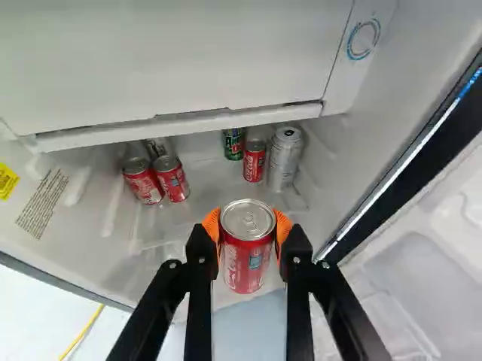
**Question:** Please estimate the real-world length of the small red can seen at column 168, row 167, taking its longest visible dimension. Answer in mm. Leave out the unit.
**Answer:** 110

**Question:** Measure the width of the red drink can seen at column 139, row 176 from the image. Answer in mm. Leave out the unit.
**Answer:** 55

**Question:** For my depth test, please say which of the small red can seen at column 168, row 167 and the fridge is the farther object.
**Answer:** small red can

**Question:** Could you tell me how long the red drink can seen at column 139, row 176 is in the real world, in mm? Leave out the unit.
**Answer:** 111

**Question:** I'm trying to figure out if the green can seen at column 233, row 137 or the red drink can seen at column 139, row 176 is closer to the camera. Which?
**Answer:** red drink can

